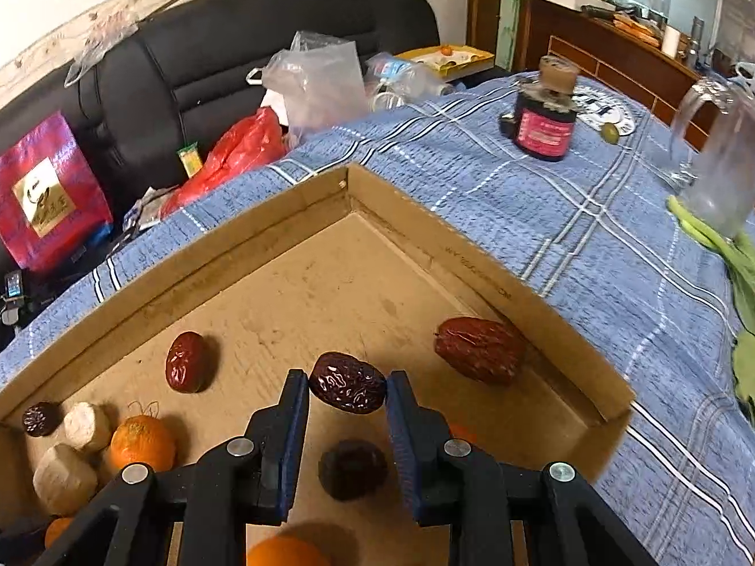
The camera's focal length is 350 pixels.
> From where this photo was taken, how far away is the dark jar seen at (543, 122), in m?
From where the picture was taken, the dark jar seen at (543, 122) is about 0.233 m away.
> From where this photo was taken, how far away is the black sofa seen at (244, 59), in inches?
From where the picture was taken, the black sofa seen at (244, 59) is about 30.4 in away.
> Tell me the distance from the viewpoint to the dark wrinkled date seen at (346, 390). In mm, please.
The dark wrinkled date seen at (346, 390) has a depth from the camera of 115 mm.
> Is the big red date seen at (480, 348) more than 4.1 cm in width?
no
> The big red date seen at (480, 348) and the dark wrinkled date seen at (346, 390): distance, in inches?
The dark wrinkled date seen at (346, 390) lies at a distance from the big red date seen at (480, 348) of about 2.6 in.
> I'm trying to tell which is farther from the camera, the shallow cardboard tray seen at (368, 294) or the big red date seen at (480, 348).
Of the shallow cardboard tray seen at (368, 294) and the big red date seen at (480, 348), the one sitting further away is the shallow cardboard tray.
